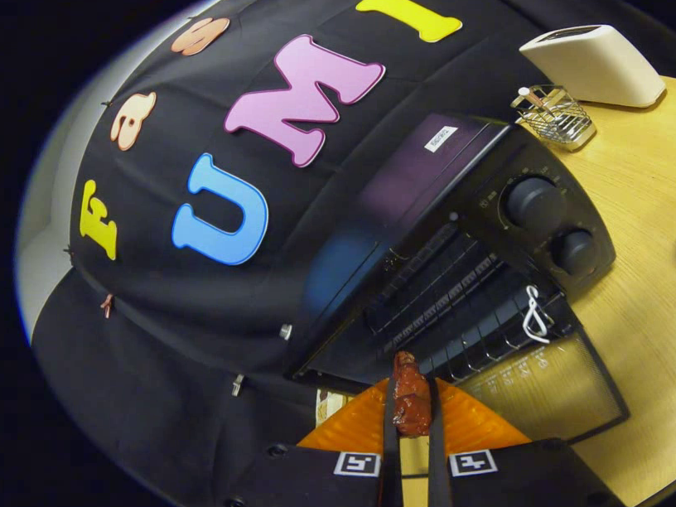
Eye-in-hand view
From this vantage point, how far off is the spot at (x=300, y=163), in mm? About 668mm.
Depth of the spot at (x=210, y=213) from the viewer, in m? That's 0.739m.
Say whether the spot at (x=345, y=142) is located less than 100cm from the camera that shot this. Yes
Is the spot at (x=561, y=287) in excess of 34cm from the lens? No
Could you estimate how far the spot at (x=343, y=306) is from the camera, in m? Somewhere near 0.200m.
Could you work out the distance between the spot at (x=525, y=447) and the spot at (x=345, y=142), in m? approx 0.703m
